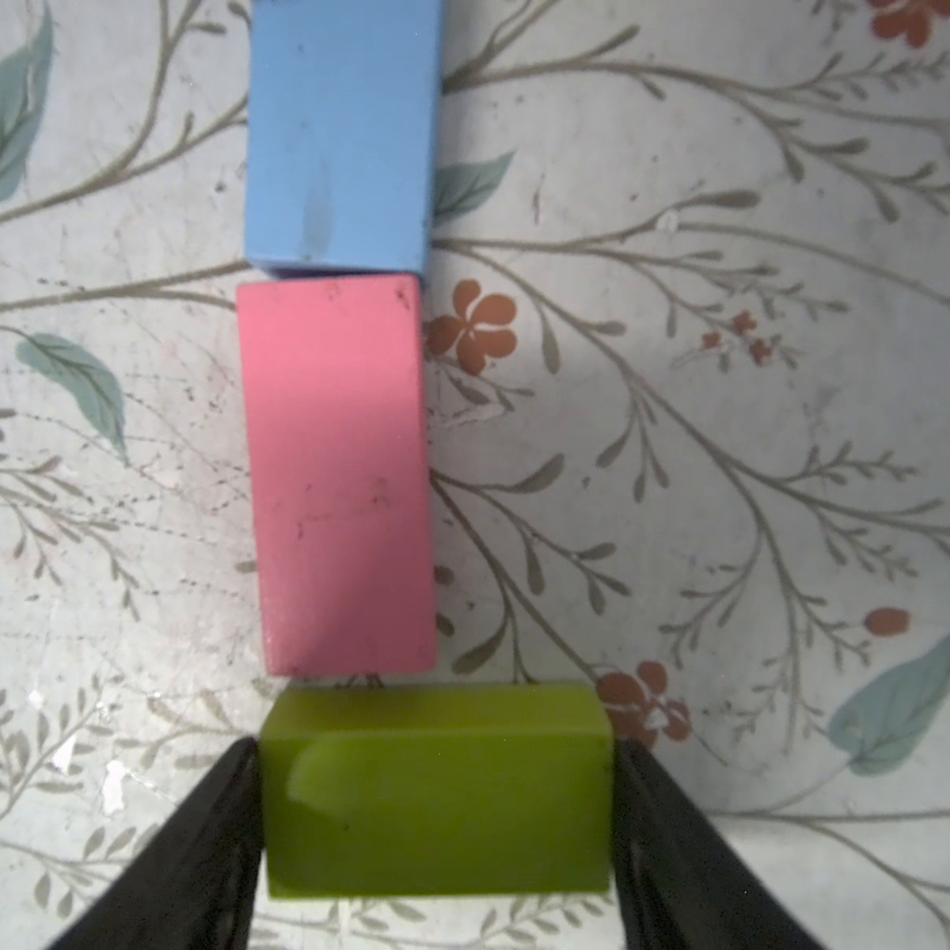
### Is the pink block at (339, 477) on the left or right of the gripper as seen in the photo? Answer in a sentence.
To grasp the pink block at (339, 477), the jaws have to slide left.

### fingertips to the blue block at (339, 139), full move in tool frame pls
(in cm) Answer in a sentence.
To land the fingertips on the blue block at (339, 139), translate the gripper 1.7cm left, 9.3cm up and 3.0cm forward.

### How far across, left or right, is the lime green block at (435, 797) from the jaws in cm? Answer in a sentence.
Compared with the fingertips, the lime green block at (435, 797) sits off to the side by 0.2cm left.

### Ignoring left-right and up-down, how far ahead of the fingers along the gripper's pointing direction is the pink block at (339, 477) in cm? Answer in a sentence.
In the gripper's forward direction, the gap from the tips to the pink block at (339, 477) measures 1.3cm.

